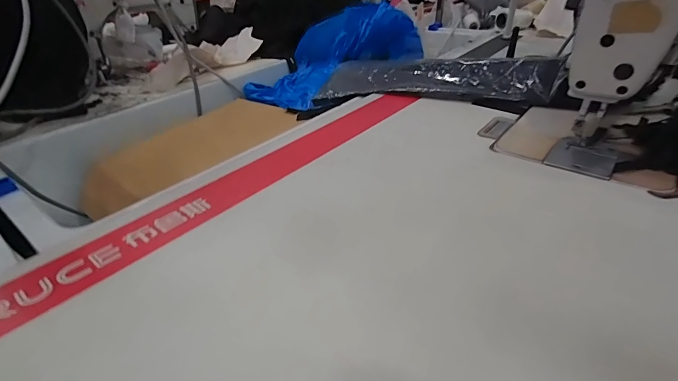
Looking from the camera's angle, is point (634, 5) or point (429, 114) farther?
point (429, 114)

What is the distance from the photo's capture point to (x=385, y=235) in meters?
0.374

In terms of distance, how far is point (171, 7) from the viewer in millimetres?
910

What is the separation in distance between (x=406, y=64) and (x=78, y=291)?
0.581 meters

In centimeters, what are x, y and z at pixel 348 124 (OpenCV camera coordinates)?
(1.4, -9.6, 52.2)

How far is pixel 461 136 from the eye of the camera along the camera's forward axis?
1.542 ft

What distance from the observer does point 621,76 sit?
35.8 cm

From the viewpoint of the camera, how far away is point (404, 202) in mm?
406

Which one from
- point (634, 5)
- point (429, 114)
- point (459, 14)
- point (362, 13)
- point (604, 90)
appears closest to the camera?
point (634, 5)

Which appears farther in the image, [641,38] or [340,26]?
[340,26]

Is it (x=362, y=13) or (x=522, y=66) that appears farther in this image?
(x=362, y=13)

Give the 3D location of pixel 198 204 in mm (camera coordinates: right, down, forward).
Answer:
(-144, 15, 359)

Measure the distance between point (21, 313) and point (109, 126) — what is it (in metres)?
0.437

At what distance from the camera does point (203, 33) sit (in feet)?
3.489

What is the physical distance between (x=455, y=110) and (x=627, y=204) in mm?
262

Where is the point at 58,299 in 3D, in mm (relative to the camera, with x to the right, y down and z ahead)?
(-211, 82, 260)

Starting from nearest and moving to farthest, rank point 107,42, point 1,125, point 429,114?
point 429,114 → point 1,125 → point 107,42

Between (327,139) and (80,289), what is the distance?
0.317 metres

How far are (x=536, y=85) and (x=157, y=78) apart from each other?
2.277 feet

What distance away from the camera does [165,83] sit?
73.8 cm

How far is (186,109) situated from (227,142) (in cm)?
12.2

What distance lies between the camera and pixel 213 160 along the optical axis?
0.640m

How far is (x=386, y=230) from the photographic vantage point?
37.9 centimetres
